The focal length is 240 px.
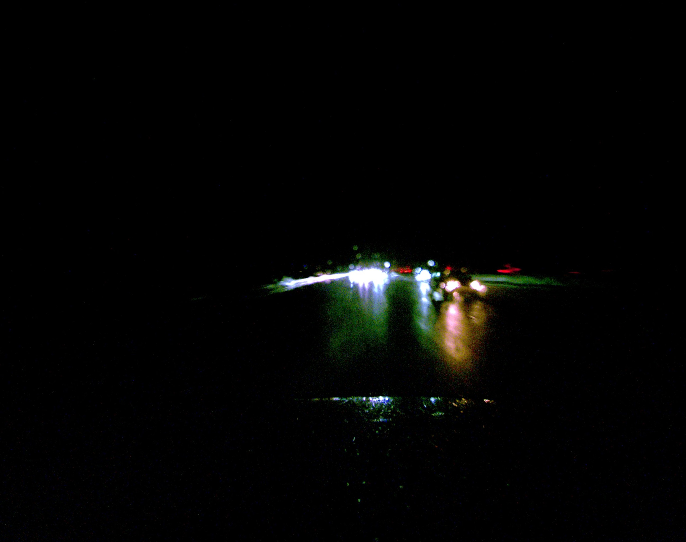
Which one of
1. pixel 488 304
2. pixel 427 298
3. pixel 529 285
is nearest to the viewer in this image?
pixel 488 304

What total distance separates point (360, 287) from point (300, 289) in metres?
5.90

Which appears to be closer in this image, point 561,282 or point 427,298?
point 427,298

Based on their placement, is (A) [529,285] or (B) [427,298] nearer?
(B) [427,298]

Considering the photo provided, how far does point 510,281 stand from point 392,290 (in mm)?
9529

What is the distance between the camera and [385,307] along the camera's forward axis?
1072cm

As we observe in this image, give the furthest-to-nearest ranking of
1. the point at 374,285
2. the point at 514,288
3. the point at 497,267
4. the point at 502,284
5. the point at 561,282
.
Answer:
the point at 497,267, the point at 374,285, the point at 502,284, the point at 514,288, the point at 561,282

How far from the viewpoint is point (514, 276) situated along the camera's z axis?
61.9 feet

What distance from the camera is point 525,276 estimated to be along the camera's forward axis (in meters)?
17.8

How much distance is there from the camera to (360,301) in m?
13.4

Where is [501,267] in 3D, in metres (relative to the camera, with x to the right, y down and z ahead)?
(39.20, -1.65, 59.95)

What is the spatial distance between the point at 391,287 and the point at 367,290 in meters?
4.05

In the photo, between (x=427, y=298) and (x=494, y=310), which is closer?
(x=494, y=310)

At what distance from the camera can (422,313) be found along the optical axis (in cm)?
912

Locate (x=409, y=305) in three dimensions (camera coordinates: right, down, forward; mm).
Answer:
(3063, 1483, 11417)

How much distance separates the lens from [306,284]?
2521 centimetres

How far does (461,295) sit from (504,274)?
33.1 ft

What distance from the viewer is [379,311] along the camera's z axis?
990 cm

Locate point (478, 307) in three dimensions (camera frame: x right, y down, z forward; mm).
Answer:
(5653, 1423, 10149)

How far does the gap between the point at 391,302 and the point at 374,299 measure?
4.60 ft

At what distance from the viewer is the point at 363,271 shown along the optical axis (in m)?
65.2

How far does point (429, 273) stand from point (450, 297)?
2.40 meters

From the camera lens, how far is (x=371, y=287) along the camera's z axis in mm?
23135
